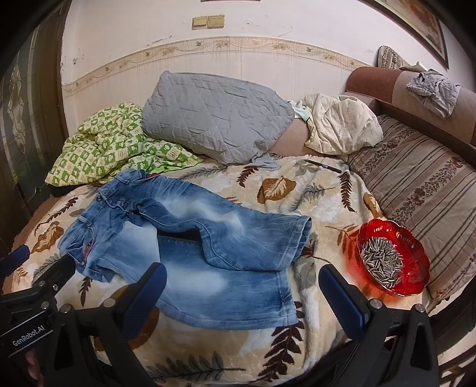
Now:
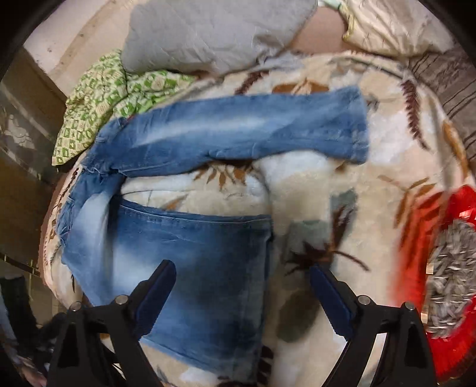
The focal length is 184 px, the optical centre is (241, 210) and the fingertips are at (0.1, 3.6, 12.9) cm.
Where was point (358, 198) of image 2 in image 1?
[317, 236]
